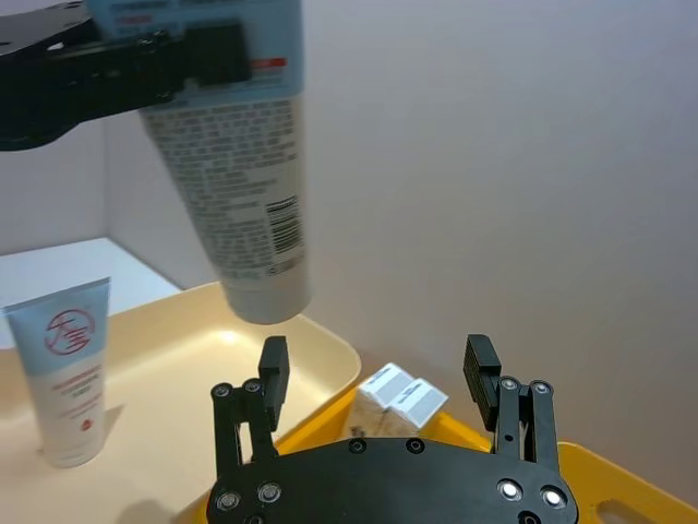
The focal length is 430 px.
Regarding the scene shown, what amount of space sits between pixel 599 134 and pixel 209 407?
18.33 inches

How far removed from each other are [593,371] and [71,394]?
442 mm

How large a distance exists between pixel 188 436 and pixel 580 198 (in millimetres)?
436

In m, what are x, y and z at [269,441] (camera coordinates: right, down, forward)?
(-0.025, 0.056, 0.133)

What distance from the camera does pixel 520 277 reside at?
1.245ft

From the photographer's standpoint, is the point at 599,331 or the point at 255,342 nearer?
the point at 599,331

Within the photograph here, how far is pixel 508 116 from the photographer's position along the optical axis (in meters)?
0.35

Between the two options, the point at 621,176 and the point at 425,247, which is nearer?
the point at 621,176

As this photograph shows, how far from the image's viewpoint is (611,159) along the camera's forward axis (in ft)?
1.04

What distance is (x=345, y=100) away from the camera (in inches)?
17.45

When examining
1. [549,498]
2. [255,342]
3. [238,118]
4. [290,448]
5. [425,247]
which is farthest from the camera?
[255,342]

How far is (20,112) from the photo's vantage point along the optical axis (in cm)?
11.8

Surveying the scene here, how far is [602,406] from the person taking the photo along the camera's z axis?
36.3 centimetres

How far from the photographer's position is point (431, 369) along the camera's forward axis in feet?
1.50

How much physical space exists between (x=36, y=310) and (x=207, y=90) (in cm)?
27.3

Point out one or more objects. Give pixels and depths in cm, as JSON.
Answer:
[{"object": "hanging tube", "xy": [235, 186], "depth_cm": 17.0}]

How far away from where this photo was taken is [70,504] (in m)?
0.36

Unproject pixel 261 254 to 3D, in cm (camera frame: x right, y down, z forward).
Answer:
(-4.0, -0.3, 19.2)
